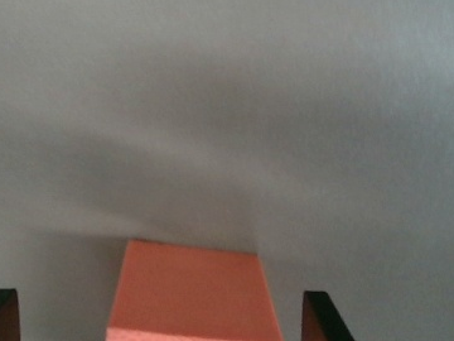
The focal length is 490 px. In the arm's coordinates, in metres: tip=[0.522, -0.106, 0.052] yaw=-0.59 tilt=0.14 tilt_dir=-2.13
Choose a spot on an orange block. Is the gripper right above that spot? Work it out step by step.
Orange block: pixel (191, 330)
Spot straight below the gripper: (162, 295)
Gap right in the picture ~ 0.010 m
Gap up in the picture ~ -0.006 m
Picture right, in the arm's axes = (cos(yaw), sin(yaw)) = (cos(-0.59), sin(-0.59)) = (0.831, -0.556)
Picture up, in the arm's axes = (-sin(yaw), cos(yaw)) = (0.556, 0.831)
Move = gap right * picture right + gap up * picture up = 0.010 * (0.831, -0.556) + (-0.006) * (0.556, 0.831) = (0.005, -0.011) m
New position = tip + move = (0.522, -0.106) + (0.005, -0.011) = (0.527, -0.117) m
Length of the move = sqrt(0.005**2 + (-0.011)**2) = 0.012 m
Lined up (within 0.02 m)? 0.012 < 0.02, so yes
